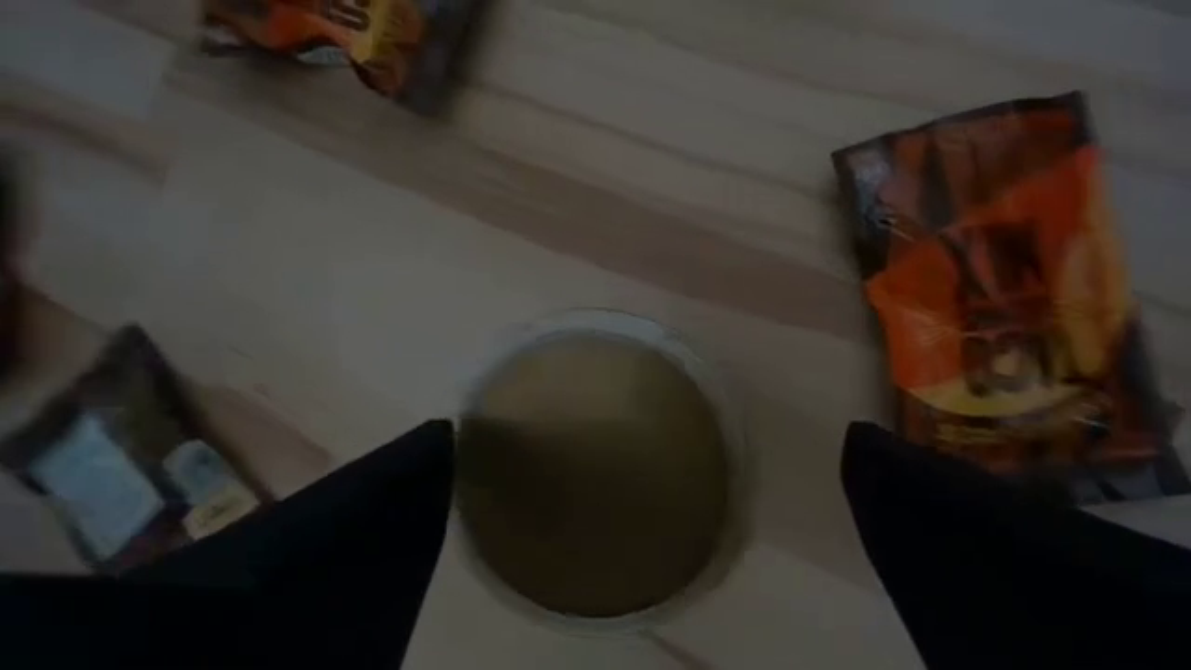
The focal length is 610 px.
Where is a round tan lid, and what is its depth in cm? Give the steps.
Pixel: (592, 456)
Edge pixels: (593, 335), (593, 616)
Size in the image = 616 − 335 = 281 px
Physical size ≈ 4.6 cm
Depth = focal length × physical size ÷ size in the image = 610 × 4.6 ÷ 281 = 10.0 cm
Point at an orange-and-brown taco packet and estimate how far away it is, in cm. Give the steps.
Pixel: (974, 188)
Edge pixels: (953, 115), (1051, 480)
Size in the image = √((1051 − 953)² + (480 − 115)²) = 378 px
Physical size ≈ 11.5 cm
Depth = focal length × physical size ÷ size in the image = 610 × 11.5 ÷ 378 = 18.6 cm
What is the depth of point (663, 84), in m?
0.225
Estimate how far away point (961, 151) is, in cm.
18.7
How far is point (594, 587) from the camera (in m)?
0.099
